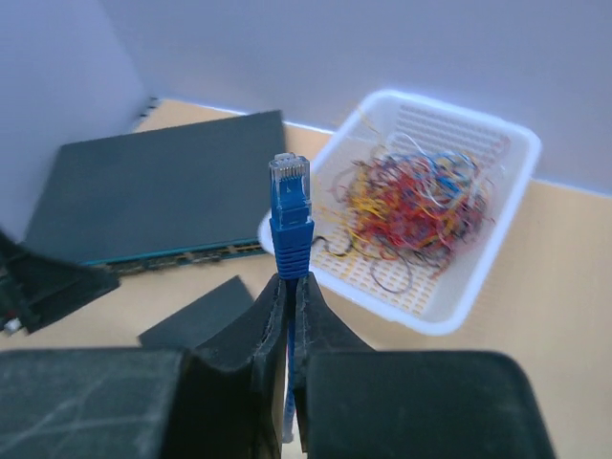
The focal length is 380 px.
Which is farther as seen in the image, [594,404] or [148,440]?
[594,404]

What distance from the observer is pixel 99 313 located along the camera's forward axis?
0.549 metres

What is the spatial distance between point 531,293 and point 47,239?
2.330 ft

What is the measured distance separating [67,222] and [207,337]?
320 mm

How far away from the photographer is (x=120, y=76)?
809 mm

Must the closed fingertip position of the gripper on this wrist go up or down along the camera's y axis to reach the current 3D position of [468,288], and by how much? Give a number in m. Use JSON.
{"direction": "down", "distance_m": 0.040}

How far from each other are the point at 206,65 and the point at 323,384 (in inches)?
29.91

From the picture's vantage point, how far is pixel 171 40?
2.217 ft

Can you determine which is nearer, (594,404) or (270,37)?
(594,404)

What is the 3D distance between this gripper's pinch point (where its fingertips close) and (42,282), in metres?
0.279

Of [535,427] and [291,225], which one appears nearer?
[535,427]

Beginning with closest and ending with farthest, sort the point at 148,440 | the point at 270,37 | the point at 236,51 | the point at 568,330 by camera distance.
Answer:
the point at 148,440 → the point at 568,330 → the point at 270,37 → the point at 236,51

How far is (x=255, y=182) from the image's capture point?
0.604 m

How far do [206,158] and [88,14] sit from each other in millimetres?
381

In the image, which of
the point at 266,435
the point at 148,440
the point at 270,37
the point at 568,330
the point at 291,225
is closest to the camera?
the point at 148,440

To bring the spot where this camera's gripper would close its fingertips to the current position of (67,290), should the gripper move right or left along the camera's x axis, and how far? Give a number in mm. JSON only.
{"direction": "left", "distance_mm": 208}

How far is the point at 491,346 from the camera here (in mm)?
459

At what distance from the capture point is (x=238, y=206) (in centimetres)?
57.9

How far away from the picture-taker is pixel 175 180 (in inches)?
24.69

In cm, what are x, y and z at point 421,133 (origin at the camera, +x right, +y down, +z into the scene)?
(18.2, -15.8, 60.3)

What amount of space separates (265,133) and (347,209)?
22.0 cm

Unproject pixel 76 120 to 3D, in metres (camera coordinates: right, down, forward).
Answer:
(-0.461, -0.224, 0.747)

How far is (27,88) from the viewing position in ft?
2.136

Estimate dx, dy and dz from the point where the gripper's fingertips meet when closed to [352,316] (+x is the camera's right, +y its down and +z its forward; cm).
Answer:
(6.4, 9.2, 35.3)

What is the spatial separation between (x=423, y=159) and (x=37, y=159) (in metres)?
0.691

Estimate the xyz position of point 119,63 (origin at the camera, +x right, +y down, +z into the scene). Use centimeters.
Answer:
(-40.0, -35.8, 79.3)

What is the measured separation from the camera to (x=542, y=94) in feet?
1.631
